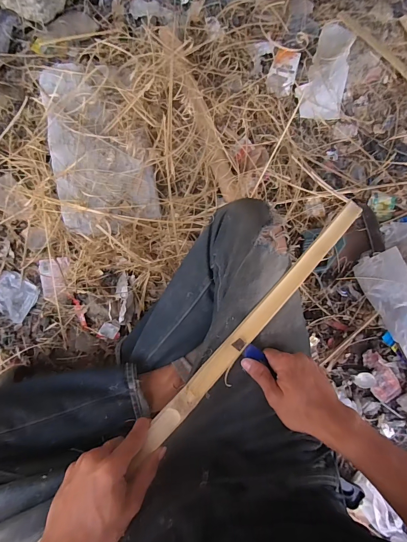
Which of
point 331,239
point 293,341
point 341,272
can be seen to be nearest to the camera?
point 293,341

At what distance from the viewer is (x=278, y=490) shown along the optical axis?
388 millimetres

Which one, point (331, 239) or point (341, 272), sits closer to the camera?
point (331, 239)

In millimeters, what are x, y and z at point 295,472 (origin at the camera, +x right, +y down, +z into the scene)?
(120, 263, 411)

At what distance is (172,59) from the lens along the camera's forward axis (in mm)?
655

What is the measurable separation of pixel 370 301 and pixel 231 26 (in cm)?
75.8

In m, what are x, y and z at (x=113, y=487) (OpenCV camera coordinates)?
(-0.091, 0.219, 0.320)

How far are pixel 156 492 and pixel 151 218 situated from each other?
1.594 ft

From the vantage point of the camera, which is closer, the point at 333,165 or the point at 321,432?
the point at 321,432

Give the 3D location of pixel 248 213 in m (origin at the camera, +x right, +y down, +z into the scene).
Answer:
(0.071, -0.091, 0.499)

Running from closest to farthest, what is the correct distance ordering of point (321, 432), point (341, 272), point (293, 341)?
1. point (321, 432)
2. point (293, 341)
3. point (341, 272)

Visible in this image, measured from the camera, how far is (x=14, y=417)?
0.49 meters

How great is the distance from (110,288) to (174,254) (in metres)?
0.16

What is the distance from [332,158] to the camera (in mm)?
787

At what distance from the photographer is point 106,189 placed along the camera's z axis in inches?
24.82

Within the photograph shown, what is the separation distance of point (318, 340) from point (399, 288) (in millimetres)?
217

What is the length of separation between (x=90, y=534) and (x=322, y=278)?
0.64 metres

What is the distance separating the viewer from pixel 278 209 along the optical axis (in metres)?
0.77

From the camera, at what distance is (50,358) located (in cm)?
68.0

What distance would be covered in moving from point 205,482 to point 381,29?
1082 mm

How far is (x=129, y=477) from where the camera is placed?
353mm

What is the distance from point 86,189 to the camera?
62.6 cm

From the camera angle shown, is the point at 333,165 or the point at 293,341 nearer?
the point at 293,341
